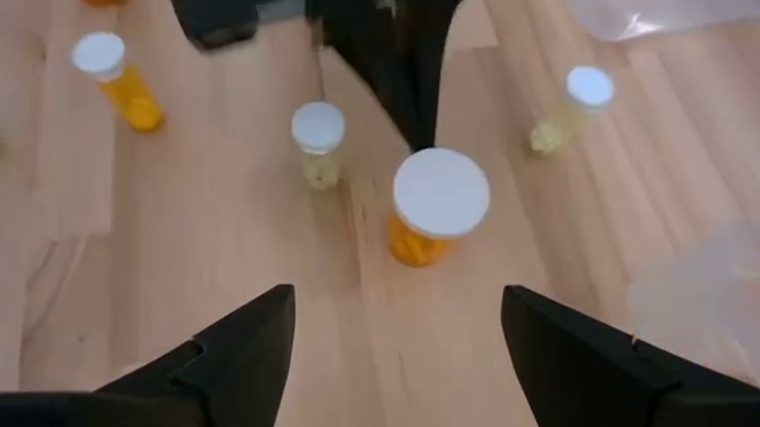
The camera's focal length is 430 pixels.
how much do we shift the wrist sideways to center the fingers on the bottle at (97, 51)
Use centimetres. Roughly is fine. 15 left
The white cap at (441, 190) closer than 4 centimetres to the fingertips? no
if the hand moves 9.1 centimetres straight ahead, does it still fall short of the bottle at (97, 51) yes
